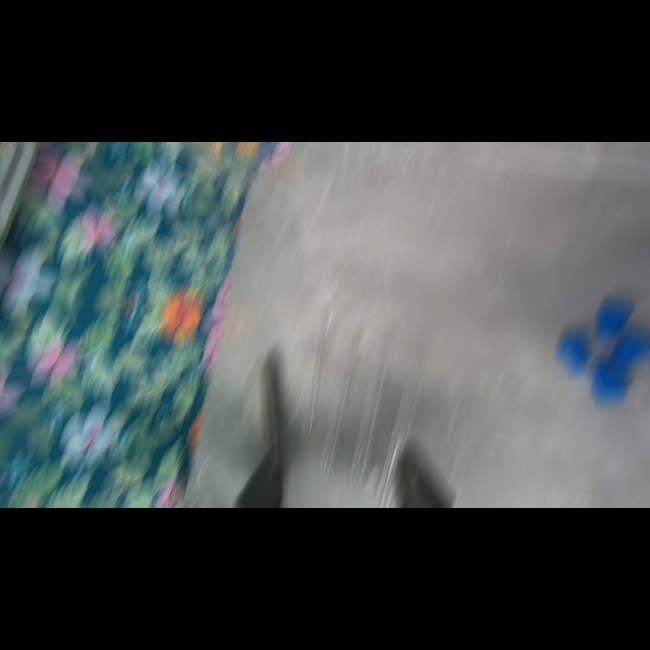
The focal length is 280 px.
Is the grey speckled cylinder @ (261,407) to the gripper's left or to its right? Left.
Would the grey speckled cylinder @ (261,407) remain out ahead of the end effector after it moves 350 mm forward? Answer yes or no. No.
